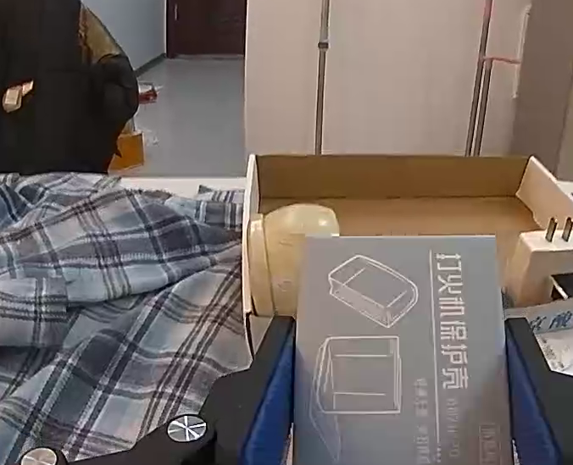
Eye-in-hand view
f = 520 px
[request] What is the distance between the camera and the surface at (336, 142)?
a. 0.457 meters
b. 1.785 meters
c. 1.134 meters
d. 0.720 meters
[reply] b.
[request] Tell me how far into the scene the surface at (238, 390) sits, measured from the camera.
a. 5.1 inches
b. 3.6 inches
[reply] b.
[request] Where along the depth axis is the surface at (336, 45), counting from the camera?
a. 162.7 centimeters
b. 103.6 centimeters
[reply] a.
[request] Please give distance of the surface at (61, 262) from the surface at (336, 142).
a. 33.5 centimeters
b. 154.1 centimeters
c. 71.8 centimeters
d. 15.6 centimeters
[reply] b.
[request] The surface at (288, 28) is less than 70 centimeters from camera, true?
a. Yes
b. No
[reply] b.
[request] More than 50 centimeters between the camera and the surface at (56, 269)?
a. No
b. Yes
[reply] a.
